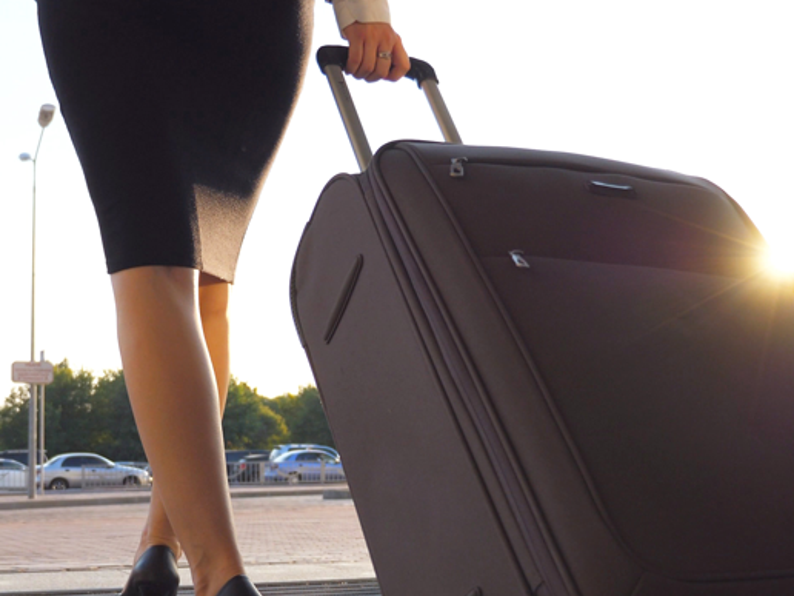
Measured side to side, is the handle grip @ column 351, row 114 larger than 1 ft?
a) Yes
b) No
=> b)
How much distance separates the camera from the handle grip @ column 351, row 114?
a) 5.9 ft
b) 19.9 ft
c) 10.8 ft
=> a)
